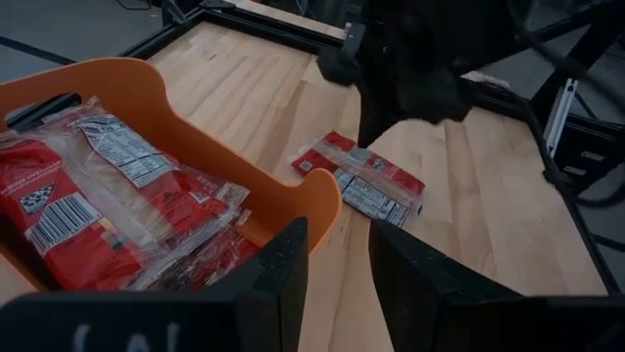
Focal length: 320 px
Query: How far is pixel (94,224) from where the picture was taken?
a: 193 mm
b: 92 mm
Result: a: 193 mm
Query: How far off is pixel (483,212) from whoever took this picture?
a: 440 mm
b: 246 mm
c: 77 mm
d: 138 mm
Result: a: 440 mm
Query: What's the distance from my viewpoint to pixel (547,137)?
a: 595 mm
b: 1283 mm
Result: a: 595 mm
